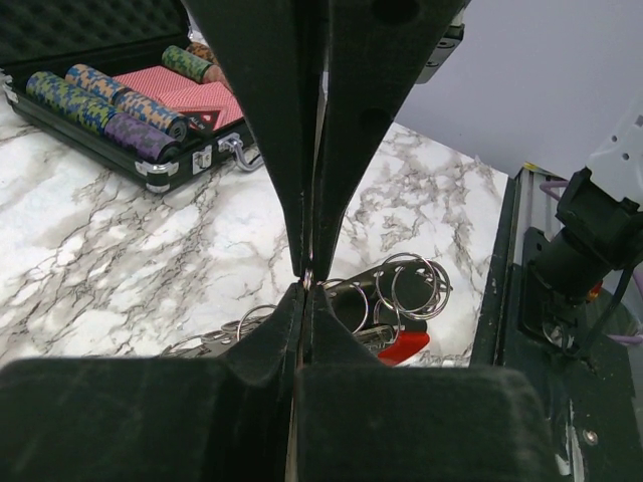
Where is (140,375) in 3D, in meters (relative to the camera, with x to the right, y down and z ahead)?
(-0.016, 0.011, 0.033)

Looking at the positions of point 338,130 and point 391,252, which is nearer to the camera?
point 338,130

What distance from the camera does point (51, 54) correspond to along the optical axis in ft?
1.474

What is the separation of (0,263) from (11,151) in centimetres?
15.1

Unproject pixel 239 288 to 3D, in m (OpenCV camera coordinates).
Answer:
(-0.072, 0.036, 0.333)

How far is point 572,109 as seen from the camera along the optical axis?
1.987ft

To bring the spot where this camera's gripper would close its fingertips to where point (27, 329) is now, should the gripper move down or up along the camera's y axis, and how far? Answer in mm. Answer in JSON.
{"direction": "down", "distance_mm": 38}

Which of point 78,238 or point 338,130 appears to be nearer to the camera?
point 338,130

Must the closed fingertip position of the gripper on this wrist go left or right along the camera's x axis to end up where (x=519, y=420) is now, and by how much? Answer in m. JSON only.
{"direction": "right", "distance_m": 0.022}

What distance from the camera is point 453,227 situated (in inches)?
19.21

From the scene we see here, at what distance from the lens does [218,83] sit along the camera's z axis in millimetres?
520

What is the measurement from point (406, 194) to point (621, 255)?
0.790 feet

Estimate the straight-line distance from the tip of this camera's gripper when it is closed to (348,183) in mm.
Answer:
53

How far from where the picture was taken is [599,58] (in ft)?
1.824

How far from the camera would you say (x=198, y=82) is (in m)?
0.534

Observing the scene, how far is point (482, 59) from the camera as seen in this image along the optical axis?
613 millimetres

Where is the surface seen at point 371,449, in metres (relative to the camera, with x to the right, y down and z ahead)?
(0.004, 0.015, 0.029)

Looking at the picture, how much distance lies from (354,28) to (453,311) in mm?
351

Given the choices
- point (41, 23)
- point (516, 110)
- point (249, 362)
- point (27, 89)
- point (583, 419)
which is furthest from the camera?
point (516, 110)

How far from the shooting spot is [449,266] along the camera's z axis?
431 millimetres

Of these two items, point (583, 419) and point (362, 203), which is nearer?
point (583, 419)

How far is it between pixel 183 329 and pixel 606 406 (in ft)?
1.195

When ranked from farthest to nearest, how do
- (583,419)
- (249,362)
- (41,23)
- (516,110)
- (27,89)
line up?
(516,110) > (41,23) > (27,89) > (583,419) > (249,362)

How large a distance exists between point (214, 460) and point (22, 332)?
29.2 centimetres

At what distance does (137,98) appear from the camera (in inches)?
16.57

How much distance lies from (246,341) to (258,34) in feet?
0.213

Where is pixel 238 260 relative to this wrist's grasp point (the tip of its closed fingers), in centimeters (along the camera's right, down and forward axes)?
(-7.1, -0.5, 20.7)
